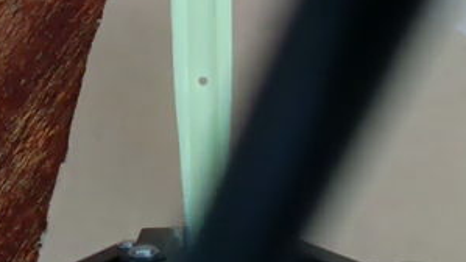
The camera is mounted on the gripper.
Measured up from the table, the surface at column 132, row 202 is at 0.0 cm.
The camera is 35.0 cm above the table.
